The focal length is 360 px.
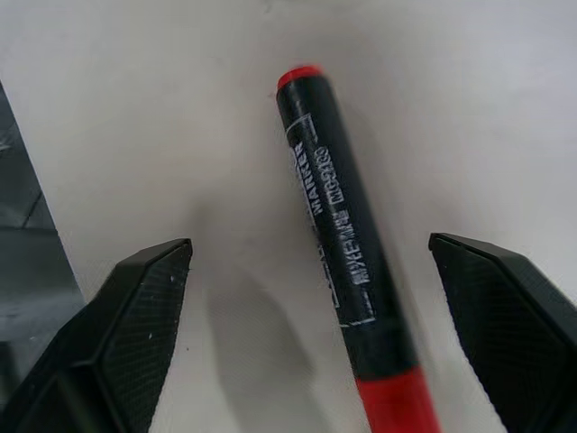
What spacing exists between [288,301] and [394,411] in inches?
1.57

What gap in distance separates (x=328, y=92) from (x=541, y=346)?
0.08 metres

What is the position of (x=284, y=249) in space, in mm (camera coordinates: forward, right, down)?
(112, 0, 10)

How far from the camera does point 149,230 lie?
0.12 m

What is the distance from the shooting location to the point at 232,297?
4.29 inches

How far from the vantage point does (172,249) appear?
0.09 metres

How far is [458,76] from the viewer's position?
116 millimetres

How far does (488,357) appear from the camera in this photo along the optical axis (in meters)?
0.07

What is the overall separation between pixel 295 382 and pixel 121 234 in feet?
0.24

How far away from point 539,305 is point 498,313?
11mm

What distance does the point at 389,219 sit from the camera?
0.11m

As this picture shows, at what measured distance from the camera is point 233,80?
0.12 m

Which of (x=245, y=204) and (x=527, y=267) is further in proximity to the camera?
(x=245, y=204)

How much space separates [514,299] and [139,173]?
0.365 feet

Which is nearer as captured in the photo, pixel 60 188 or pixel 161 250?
pixel 161 250

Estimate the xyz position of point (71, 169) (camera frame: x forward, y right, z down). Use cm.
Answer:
(12.4, -7.4, -1.7)

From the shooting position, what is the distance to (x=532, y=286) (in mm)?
65

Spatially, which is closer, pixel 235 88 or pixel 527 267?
pixel 527 267

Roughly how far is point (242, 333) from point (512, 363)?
69 millimetres

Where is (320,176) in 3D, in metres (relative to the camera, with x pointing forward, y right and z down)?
(0.099, 0.010, -0.011)

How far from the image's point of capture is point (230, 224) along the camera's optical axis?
11.4 cm
